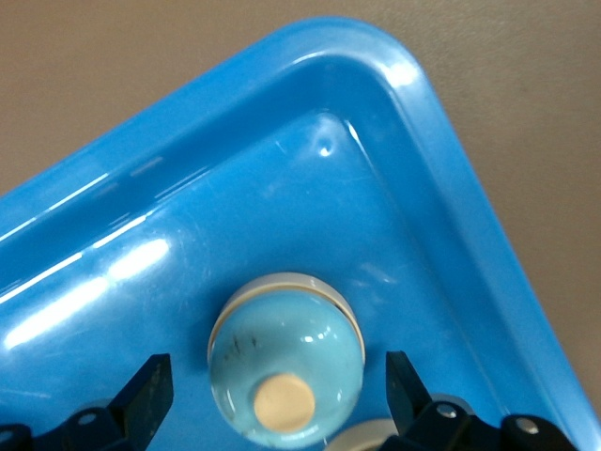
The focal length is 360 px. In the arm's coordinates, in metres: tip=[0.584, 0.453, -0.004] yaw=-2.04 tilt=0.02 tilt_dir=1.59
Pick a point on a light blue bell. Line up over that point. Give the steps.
Light blue bell: at (286, 357)
Going straight down, the gripper lands at: (278, 359)
Offset right in the picture ≈ 0.006 m
Offset up in the picture ≈ 0.020 m
Picture right, in the arm's axes = (cos(yaw), sin(yaw)) = (cos(-2.04), sin(-2.04)) = (-0.452, -0.892)
Picture up, in the arm's axes = (-sin(yaw), cos(yaw)) = (0.892, -0.452)
Move = offset right * picture right + offset up * picture up = 0.006 * (-0.452, -0.892) + 0.020 * (0.892, -0.452) = (0.015, -0.014) m
New position = tip + move = (0.584, 0.453) + (0.015, -0.014) = (0.599, 0.439) m
Distance to move = sqrt(0.015^2 + (-0.014)^2) = 0.021 m
Lined up before the move (within 0.02 m)? 0.021 >= 0.02, so no
